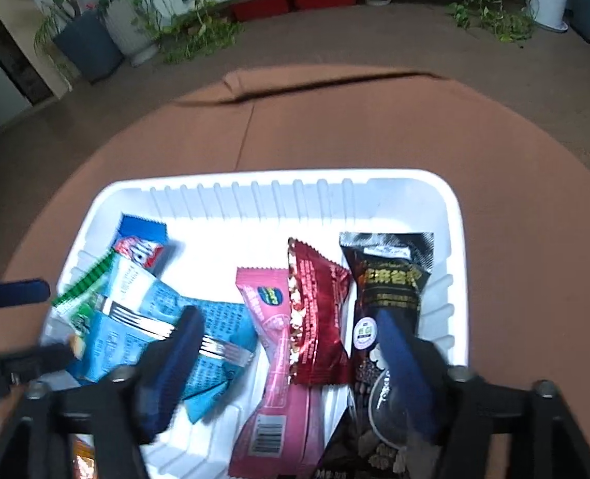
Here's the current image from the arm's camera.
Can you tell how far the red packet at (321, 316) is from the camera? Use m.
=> 0.145
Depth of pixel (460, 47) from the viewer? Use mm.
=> 959
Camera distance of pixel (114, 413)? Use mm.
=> 55
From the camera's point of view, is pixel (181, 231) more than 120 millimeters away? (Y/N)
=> Y
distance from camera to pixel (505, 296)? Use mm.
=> 147
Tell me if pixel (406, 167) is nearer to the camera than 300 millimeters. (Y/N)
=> Y
